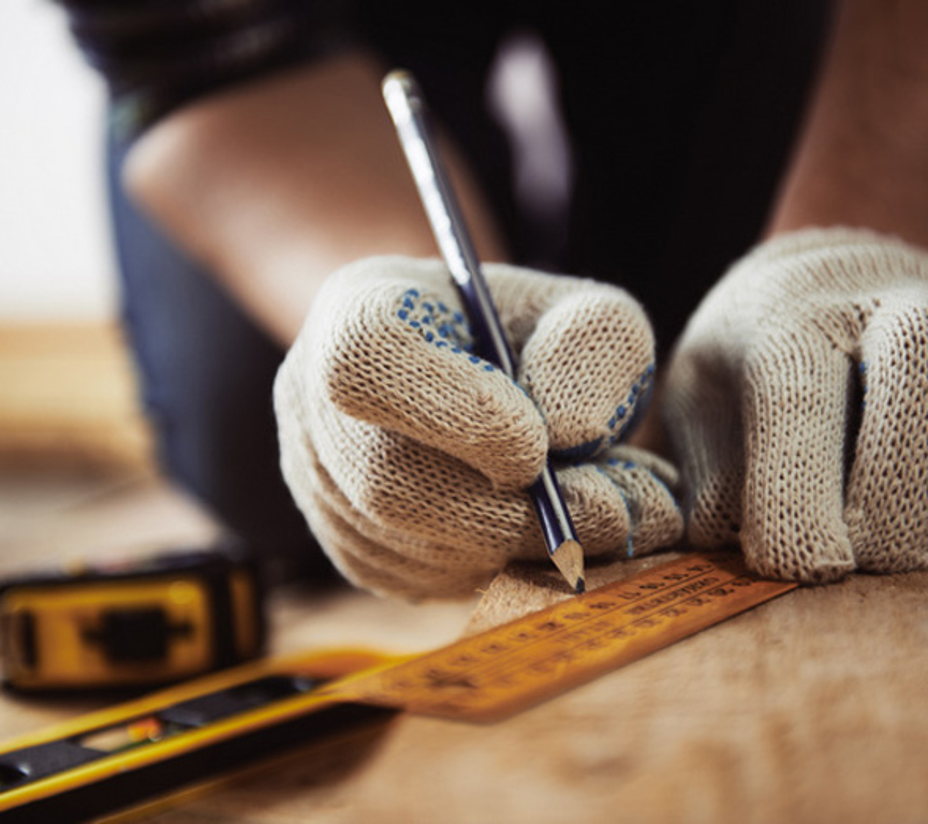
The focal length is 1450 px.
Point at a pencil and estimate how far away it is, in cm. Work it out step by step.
Position in the image: (477, 297)
Opposite edges: (397, 71), (581, 590)
Span in the image = sqrt((581 - 397)^2 + (590 - 71)^2) = 551 px
Real span ≈ 15.3 cm
Depth = focal length * real span / span in the image = 1450 * 15.3 / 551 = 40.3 cm
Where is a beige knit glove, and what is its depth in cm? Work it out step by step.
Position in the image: (464, 425)
Opposite edges: (279, 422), (672, 469)
Span in the image = sqrt((672 - 279)^2 + (469 - 422)^2) = 396 px
Real span ≈ 10.5 cm
Depth = focal length * real span / span in the image = 1450 * 10.5 / 396 = 38.4 cm
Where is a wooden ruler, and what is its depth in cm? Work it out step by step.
Position in the image: (565, 643)
Opposite edges: (320, 691), (787, 582)
Span in the image = sqrt((787 - 320)^2 + (691 - 582)^2) = 480 px
Real span ≈ 11.3 cm
Depth = focal length * real span / span in the image = 1450 * 11.3 / 480 = 34.1 cm
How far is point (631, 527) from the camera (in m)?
0.40
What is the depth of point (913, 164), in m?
0.55
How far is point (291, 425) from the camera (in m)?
0.41
